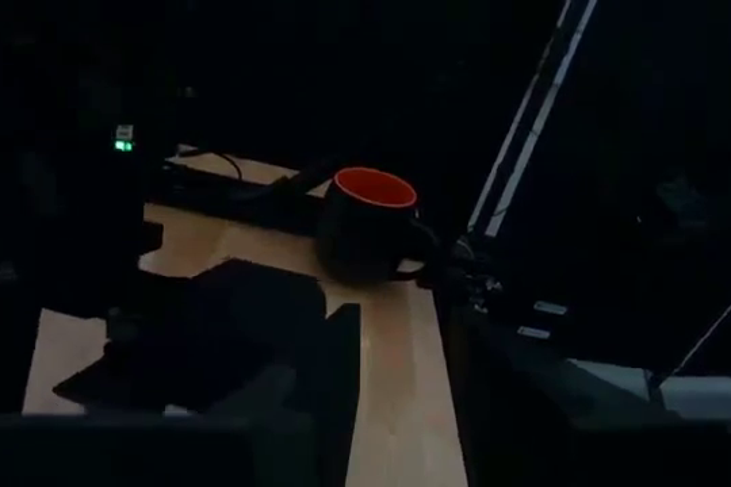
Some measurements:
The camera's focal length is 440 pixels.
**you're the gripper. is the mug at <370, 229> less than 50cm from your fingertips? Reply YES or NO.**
YES

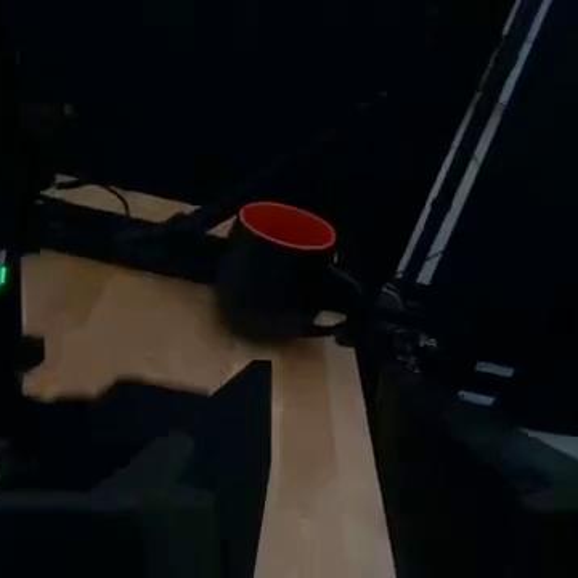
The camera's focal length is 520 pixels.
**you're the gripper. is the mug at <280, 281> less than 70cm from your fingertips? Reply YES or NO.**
YES

